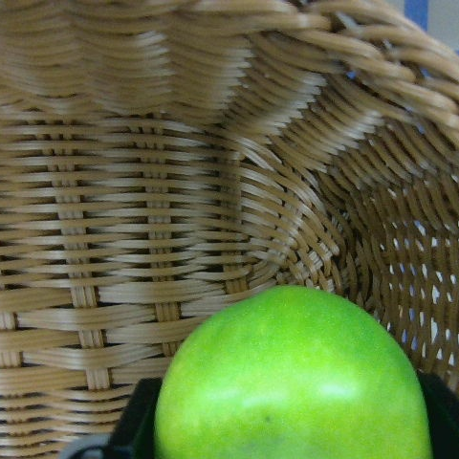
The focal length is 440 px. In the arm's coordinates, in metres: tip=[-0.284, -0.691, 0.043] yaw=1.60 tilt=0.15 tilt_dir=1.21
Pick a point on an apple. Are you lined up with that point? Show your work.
Apple: pixel (293, 373)
Spot straight below the gripper: (270, 349)
Offset right in the image ≈ -0.006 m (measured parallel to the ground, though from here the point appears right of the landing spot)
Offset up in the image ≈ 0.026 m (measured parallel to the ground, though from here the point appears below the landing spot)
Image right, in the arm's axes = (cos(yaw), sin(yaw)) = (cos(1.60), sin(1.60)) = (-0.029, 1.000)
Image up, in the arm's axes = (-sin(yaw), cos(yaw)) = (-1.000, -0.029)
Move = offset right * image right + offset up * image up = -0.006 * (-0.029, 1.000) + 0.026 * (-1.000, -0.029) = (-0.026, -0.007) m
New position = tip + move = (-0.284, -0.691) + (-0.026, -0.007) = (-0.310, -0.698) m
Length of the move = sqrt((-0.026)^2 + (-0.007)^2) = 0.027 m
Lined up (within 0.02 m)? 0.027 >= 0.02, so no
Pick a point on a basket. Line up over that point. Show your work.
Basket: pixel (161, 160)
Spot straight below the gripper: (270, 349)
Offset right in the image ≈ -0.042 m
Offset up in the image ≈ 0.082 m
Image right, in the arm's axes = (cos(yaw), sin(yaw)) = (cos(1.60), sin(1.60)) = (-0.029, 1.000)
Image up, in the arm's axes = (-sin(yaw), cos(yaw)) = (-1.000, -0.029)
Move = offset right * image right + offset up * image up = -0.042 * (-0.029, 1.000) + 0.082 * (-1.000, -0.029) = (-0.081, -0.044) m
New position = tip + move = (-0.284, -0.691) + (-0.081, -0.044) = (-0.365, -0.735) m
Length of the move = sqrt((-0.081)^2 + (-0.044)^2) = 0.092 m
Lined up before moving (within 0.02 m)? 0.092 >= 0.02, so no
